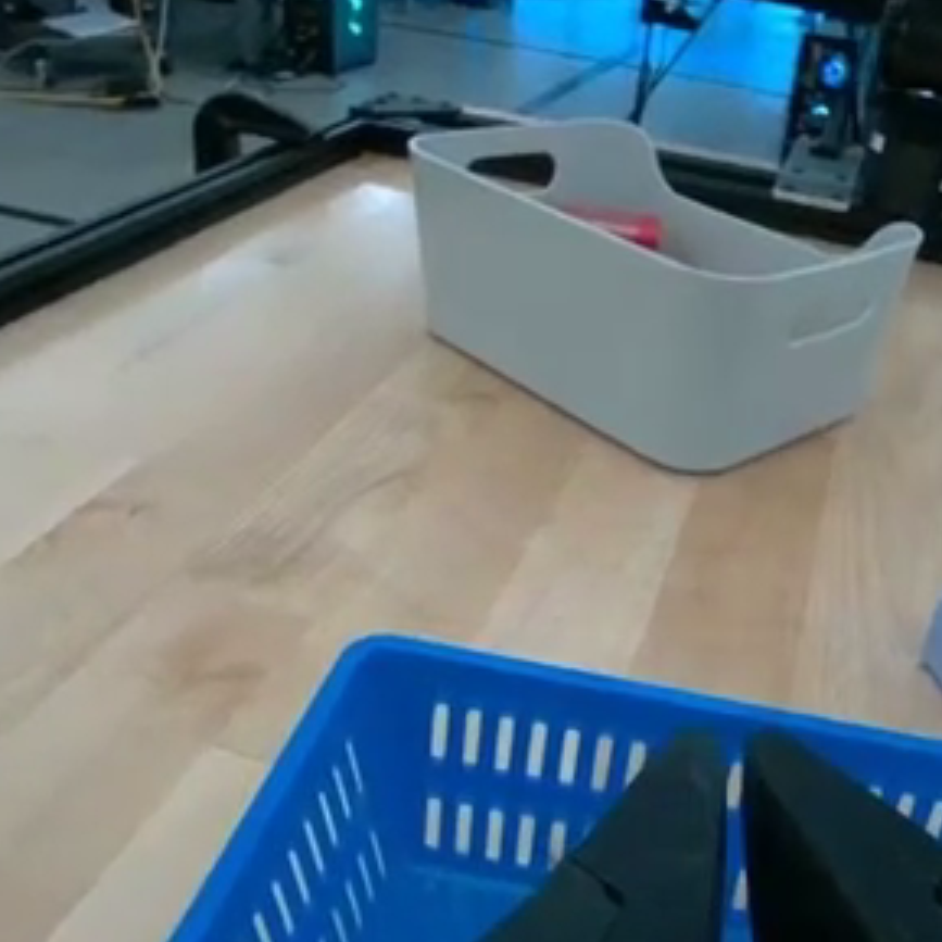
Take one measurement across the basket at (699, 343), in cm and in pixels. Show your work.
True size ≈ 21.0 cm
Edges: (417, 212), (871, 376)
Size in pixels = √((871 - 417)² + (376 - 212)²) = 483 px
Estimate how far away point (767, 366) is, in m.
0.40
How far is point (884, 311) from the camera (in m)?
0.44
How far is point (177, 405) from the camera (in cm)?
41.4
